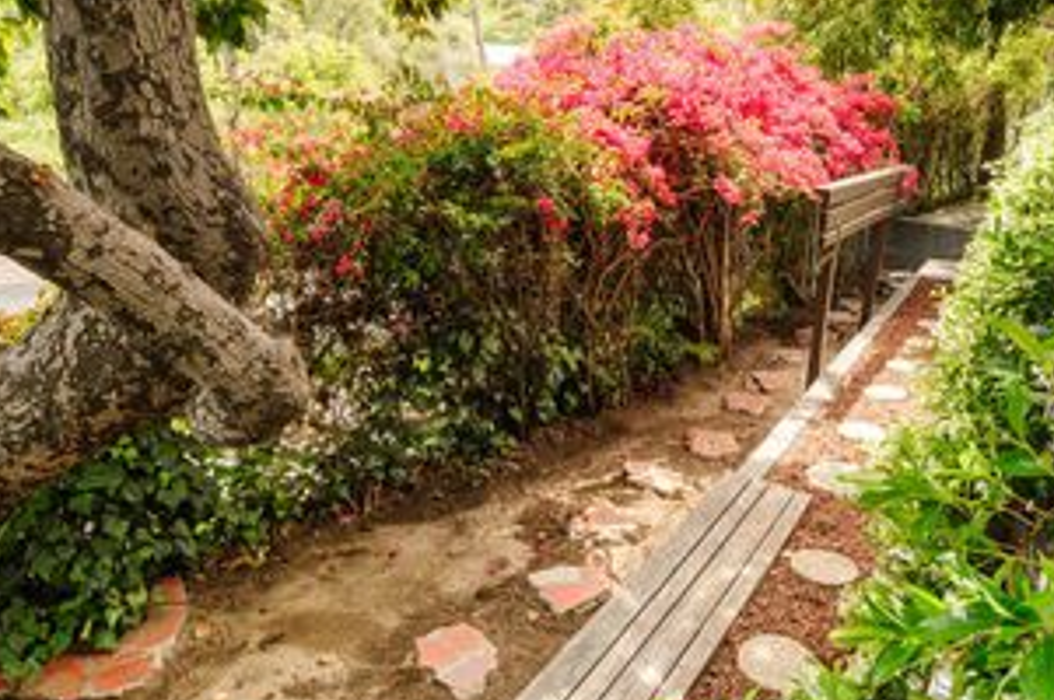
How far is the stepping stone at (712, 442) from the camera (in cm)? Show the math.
Opposite edges: (684, 440), (740, 448)
Physical size: about 38.7 cm
Apparent size = sqrt((740 - 684)^2 + (448 - 440)^2) = 57 px
Focal length: about 750 px
Distance from the camera = focal length * physical size / apparent size = 750 * 38.7 / 57 = 509.2 cm
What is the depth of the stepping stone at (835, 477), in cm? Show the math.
Opposite edges: (803, 473), (856, 481)
Physical size: about 30.6 cm
Apparent size = sqrt((856 - 803)^2 + (481 - 473)^2) = 54 px
Distance from the camera = focal length * physical size / apparent size = 750 * 30.6 / 54 = 425.0 cm
